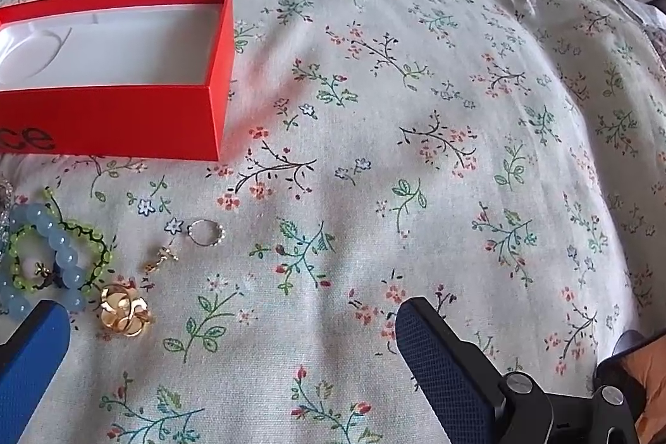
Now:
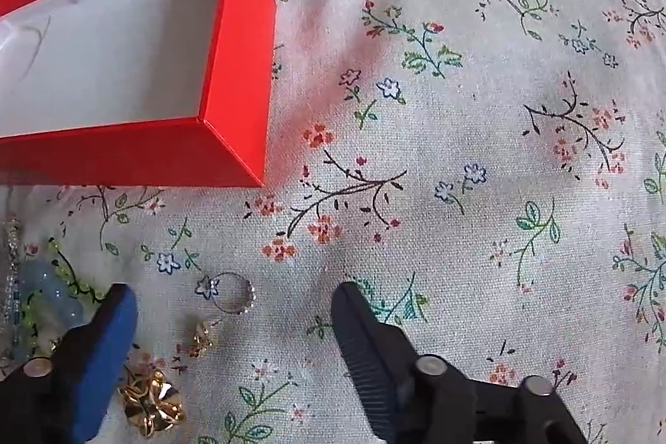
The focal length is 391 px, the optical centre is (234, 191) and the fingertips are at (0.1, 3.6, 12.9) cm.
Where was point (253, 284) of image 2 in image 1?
[220, 228]
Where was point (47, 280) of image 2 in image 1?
[41, 216]
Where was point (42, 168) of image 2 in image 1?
[55, 128]
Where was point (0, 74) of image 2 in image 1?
[17, 63]
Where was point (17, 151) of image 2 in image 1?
[46, 104]
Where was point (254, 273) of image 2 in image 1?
[210, 216]
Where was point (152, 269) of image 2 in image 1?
[133, 211]
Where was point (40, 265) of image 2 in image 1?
[34, 206]
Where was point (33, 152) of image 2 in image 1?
[59, 108]
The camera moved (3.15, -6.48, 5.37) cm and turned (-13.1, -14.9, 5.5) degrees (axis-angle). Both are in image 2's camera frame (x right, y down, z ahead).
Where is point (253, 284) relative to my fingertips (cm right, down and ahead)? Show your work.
In image 1: (220, 228)
Lens distortion: small
Corrected for the turn = (220, 228) rotated by (13.1, 14.9, -5.5) degrees = (323, 134)
Disparity in y = 134 − 284 = -150 px
Pixels from centre = 134 − 191 = -57 px
Depth = (focal length × move down − pixels from centre × move ahead) ÷ disparity = (391 × (-6.48) − (-57) × 5.37) ÷ (-150) = (-2533.68 − (-306.09)) ÷ (-150) = -2227.59 ÷ (-150) = 14.9 cm
Right of the camera = (x − centre x) × depth ÷ focal length = (253 − 234) × 14.9 ÷ 391 = 0.7 cm
Down from the camera = (y − centre y) × depth ÷ focal length = (284 − 191) × 14.9 ÷ 391 = 3.5 cm
Offset = (right, down, depth) − fingertips = (0.7, 3.5, 14.9) − (0.1, 3.6, 12.9) = (0.6, -0.1, 2.0) cm
Between the fingers? no
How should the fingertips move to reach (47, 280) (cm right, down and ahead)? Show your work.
In image 1: (41, 216)
Lens distortion: noticeable, but triangulation still works here
Corrected for the turn = (41, 216) rotated by (13.1, 14.9, -5.5) degrees = (154, 140)
Disparity in y = 140 − 280 = -140 px
Pixels from centre = 140 − 191 = -51 px
Depth = (focal length × move down − pixels from centre × move ahead) ÷ disparity = (391 × (-6.48) − (-51) × 5.37) ÷ (-140) = (-2533.68 − (-273.87)) ÷ (-140) = -2259.81 ÷ (-140) = 16.1 cm
Right of the camera ≈ -8.6 cm
Down from the camera ≈ 4.1 cm
Offset = (right, down, depth) − fingertips = (-8.6, 4.1, 16.1) − (0.1, 3.6, 12.9) = (-8.7, 0.5, 3.2) cm
Between the fingers? no
